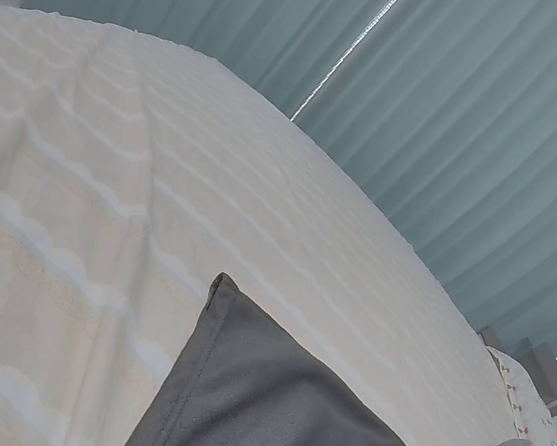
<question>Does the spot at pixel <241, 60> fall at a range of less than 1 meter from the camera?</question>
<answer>no</answer>
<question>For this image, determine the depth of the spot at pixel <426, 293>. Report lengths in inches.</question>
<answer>Depth: 37.4 inches.</answer>
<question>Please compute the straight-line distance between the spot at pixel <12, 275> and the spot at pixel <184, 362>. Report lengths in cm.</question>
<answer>Close to 10.7 centimeters.</answer>
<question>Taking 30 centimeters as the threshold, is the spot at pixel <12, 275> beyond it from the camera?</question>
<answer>no</answer>
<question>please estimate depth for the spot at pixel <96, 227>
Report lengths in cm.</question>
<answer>21.0 centimeters, roughly.</answer>
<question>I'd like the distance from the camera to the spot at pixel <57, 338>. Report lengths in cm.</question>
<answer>About 13.5 centimeters.</answer>
